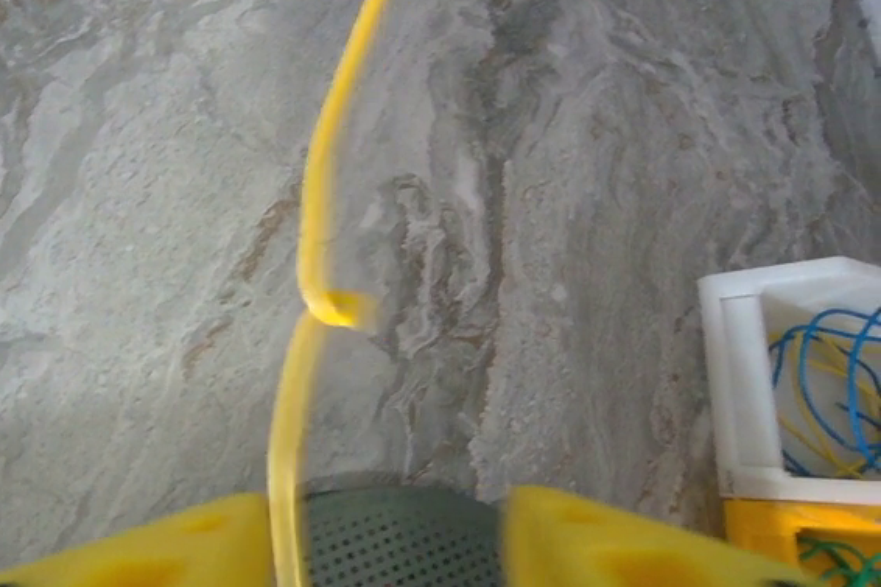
the move, not forward, that aims the claw at the black spool at column 399, row 583 in mm?

I'd say 4 mm to the right and 107 mm down.

Would the hand remain short of the black spool at column 399, row 583 following a 100 mm forward move along its axis? Yes or no?

No.

